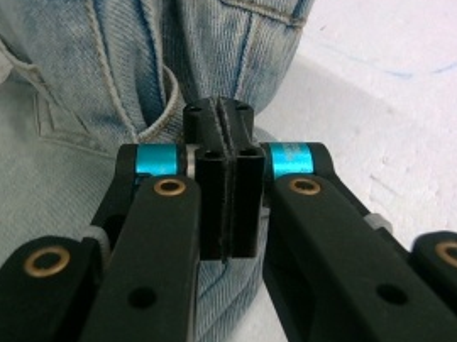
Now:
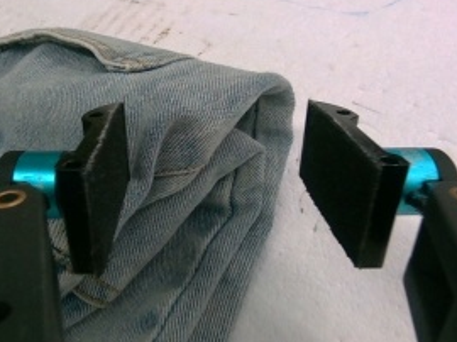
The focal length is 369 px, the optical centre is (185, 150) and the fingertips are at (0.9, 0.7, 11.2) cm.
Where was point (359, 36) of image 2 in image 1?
[396, 101]
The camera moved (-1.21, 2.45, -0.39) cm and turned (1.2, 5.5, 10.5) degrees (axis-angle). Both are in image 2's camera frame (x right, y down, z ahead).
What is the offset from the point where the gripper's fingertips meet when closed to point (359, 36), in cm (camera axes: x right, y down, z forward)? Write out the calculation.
Match in image 1: (396, 101)
Lens distortion: small
Without the rotation = (396, 101) rotated by (-1.2, -5.5, -10.5) degrees = (340, 78)
Parallax in y = 78 - 36 = 42 px
Pixels from centre = 78 - 150 = -72 px
Depth = (focal length * move down - pixels from centre * move ahead) / parallax = (369 * 2.45 - (-72) * (-0.39)) / 42 = (904.05 - 28.08) / 42 = 875.97 / 42 = 20.9 cm
Right of the camera = (x - centre x) * depth / focal length = (359 - 185) * 20.9 / 369 = 9.9 cm
Down from the camera = (y - centre y) * depth / focal length = (36 - 150) * 20.9 / 369 = -6.5 cm
From the fingertips = (right, down, depth) - fingertips = (9.9, -6.5, 20.9) - (0.9, 0.7, 11.2) = (9.0, -7.2, 9.7) cm
Between the fingers? no
